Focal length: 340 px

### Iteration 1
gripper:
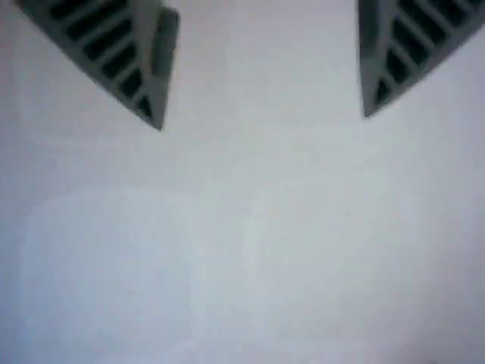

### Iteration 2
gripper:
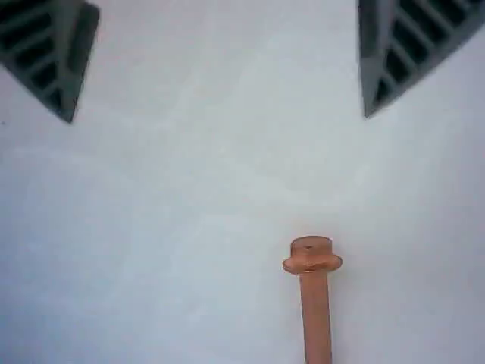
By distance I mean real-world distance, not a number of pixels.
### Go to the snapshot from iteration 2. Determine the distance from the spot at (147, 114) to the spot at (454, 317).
30.5 cm.

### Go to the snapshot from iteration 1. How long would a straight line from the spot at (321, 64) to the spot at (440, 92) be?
8.9 cm.

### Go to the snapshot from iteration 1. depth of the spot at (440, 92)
25.1 cm.

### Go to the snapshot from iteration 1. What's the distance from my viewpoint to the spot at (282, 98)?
25.9 cm.

